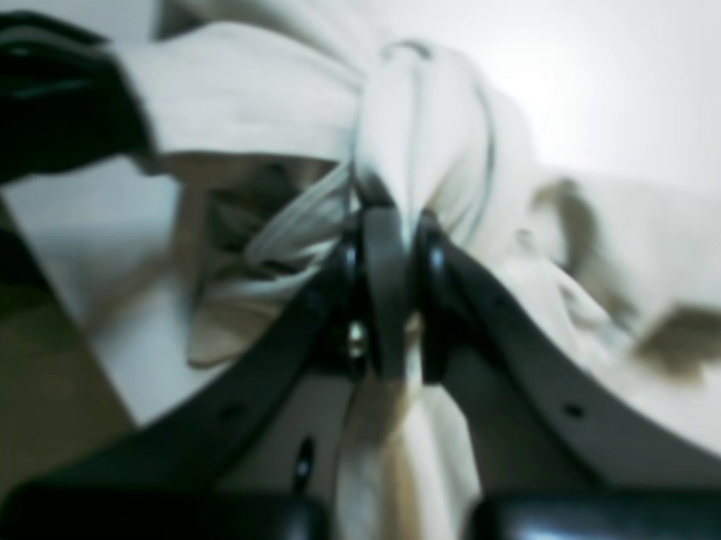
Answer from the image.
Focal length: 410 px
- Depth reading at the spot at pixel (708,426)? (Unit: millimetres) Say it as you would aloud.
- One hundred forty-nine millimetres
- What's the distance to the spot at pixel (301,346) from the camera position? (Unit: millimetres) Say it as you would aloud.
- Seventy-four millimetres
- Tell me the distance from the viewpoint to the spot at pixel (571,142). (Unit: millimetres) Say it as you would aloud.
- One hundred sixty-nine millimetres
